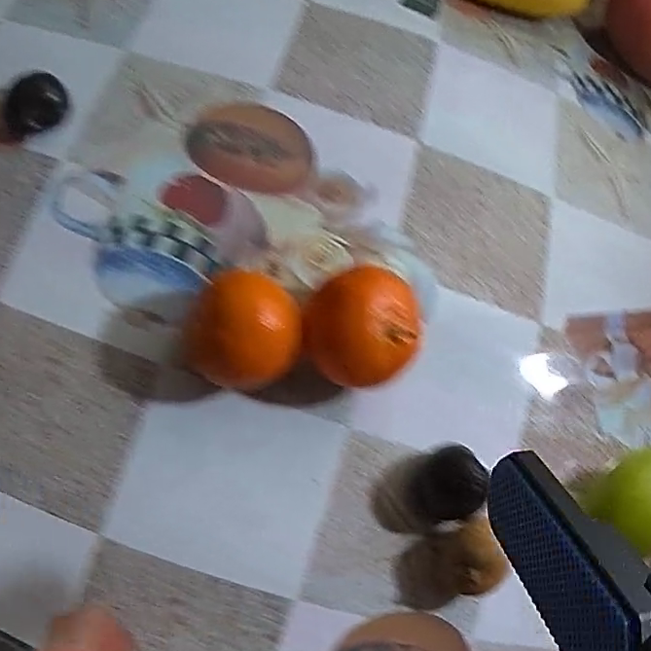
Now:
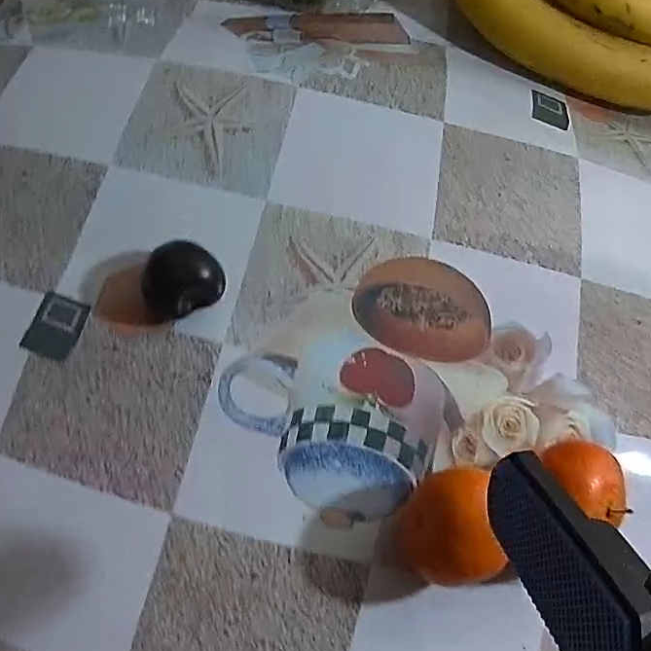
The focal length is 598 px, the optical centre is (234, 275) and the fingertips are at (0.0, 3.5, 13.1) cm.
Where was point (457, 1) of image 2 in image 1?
out of view
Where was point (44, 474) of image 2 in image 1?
out of view
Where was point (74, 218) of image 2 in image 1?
out of view
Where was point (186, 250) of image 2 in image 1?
[40, 79]
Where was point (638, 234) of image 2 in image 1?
[493, 115]
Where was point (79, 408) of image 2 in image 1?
out of view
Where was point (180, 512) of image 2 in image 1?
[0, 298]
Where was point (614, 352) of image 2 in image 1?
[446, 213]
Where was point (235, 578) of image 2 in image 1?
[37, 361]
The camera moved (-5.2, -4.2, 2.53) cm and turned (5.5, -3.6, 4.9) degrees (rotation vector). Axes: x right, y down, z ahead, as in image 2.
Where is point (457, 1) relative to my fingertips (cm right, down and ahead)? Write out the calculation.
Same point in image 1: out of view, so can't triangulate
Depth ≈ 26.4 cm
Right of the camera ≈ 11.3 cm
Down from the camera ≈ -13.8 cm
From the fingertips = (right, down, depth) − fingertips = (11.3, -13.8, 26.4) − (0.0, 3.5, 13.1) = (11.3, -17.3, 13.3) cm
Would closing now pinch that exact spot? no
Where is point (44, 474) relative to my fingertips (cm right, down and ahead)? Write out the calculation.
Same point in image 1: out of view, so can't triangulate
Depth ≈ 18.8 cm
Right of the camera ≈ -6.5 cm
Down from the camera ≈ 6.7 cm
From the fingertips = (right, down, depth) − fingertips = (-6.5, 6.7, 18.8) − (0.0, 3.5, 13.1) = (-6.5, 3.2, 5.7) cm
Would closing now pinch that exact spot? no
